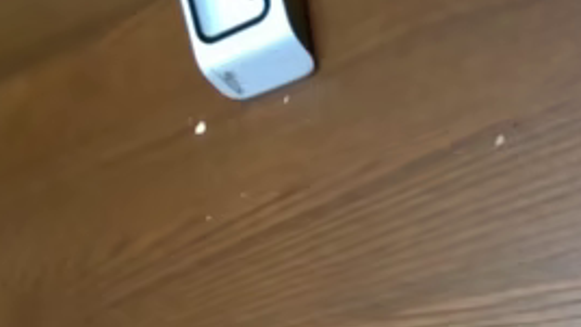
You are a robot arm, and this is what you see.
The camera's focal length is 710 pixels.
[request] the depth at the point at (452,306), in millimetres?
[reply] 483
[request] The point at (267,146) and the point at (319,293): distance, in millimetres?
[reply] 141
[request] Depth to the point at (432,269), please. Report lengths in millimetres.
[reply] 499
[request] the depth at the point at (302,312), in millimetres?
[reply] 537
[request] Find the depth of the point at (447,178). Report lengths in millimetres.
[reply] 518
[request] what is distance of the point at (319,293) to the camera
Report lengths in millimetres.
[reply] 536
